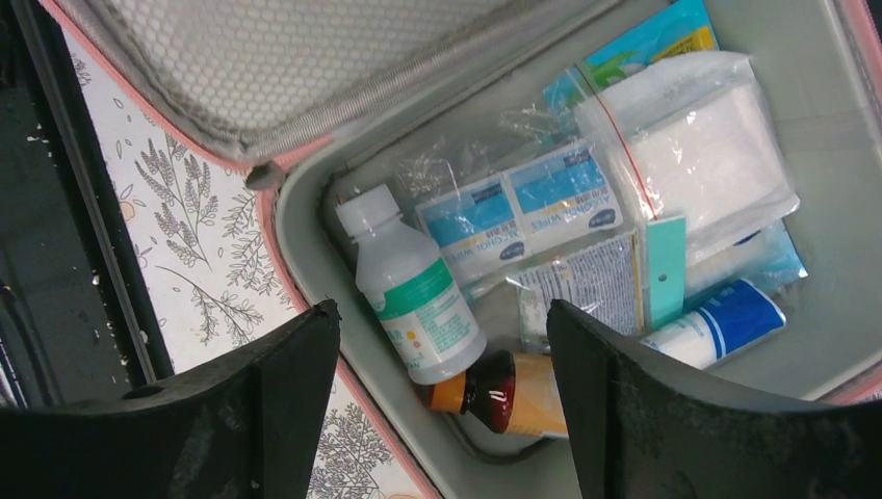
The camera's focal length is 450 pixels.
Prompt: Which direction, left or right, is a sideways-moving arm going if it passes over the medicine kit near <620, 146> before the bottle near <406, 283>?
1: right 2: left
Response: 2

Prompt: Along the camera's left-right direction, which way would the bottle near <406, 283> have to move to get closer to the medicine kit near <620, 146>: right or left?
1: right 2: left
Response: 1

